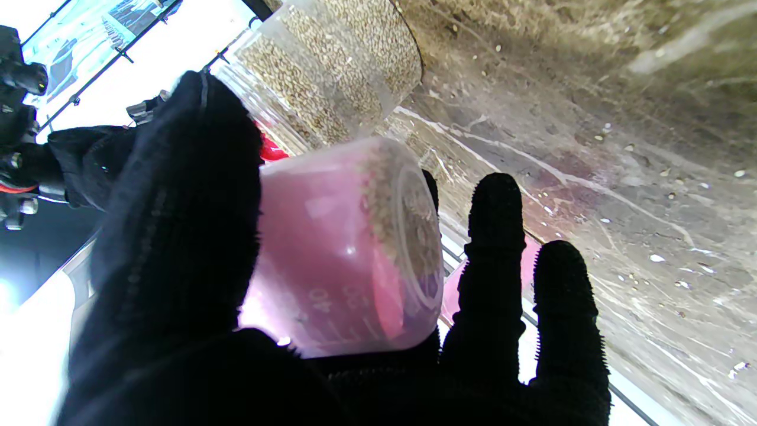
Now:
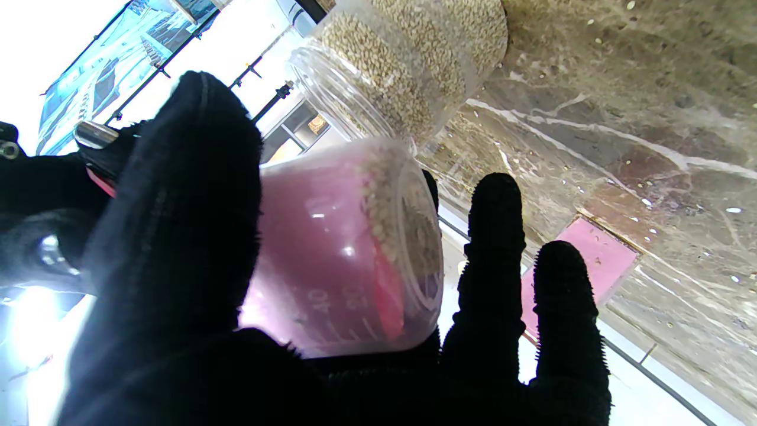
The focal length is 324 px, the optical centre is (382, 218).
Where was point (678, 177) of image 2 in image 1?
[563, 190]
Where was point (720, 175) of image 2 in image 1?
[589, 191]
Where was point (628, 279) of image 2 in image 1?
hidden
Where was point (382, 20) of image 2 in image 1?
[296, 45]
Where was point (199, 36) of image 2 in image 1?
[164, 20]
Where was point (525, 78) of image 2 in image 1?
[441, 96]
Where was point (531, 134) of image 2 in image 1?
[456, 145]
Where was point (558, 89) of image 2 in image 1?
[466, 109]
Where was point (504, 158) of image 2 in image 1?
[441, 163]
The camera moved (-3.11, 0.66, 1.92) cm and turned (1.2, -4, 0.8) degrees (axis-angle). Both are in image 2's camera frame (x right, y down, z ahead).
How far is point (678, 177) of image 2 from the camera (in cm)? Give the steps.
In image 1: (563, 190)
Lens distortion: small
Corrected for the turn = (563, 190) rotated by (-1.2, 4, -0.8) degrees = (593, 193)
Parallax in x = 593 − 678 = -85 px
Pixels from centre = 593 − 382 = 211 px
Depth = (focal length × move right − pixels from centre × move ahead) / parallax = (324 × (-3.11) − 211 × 1.92) / (-85) = (-1007.64 − 405.12) / (-85) = -1412.76 / (-85) = 16.6 cm
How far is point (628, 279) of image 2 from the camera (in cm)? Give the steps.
In image 1: hidden, so can't triangulate
Estimated depth ≈ 29.2 cm
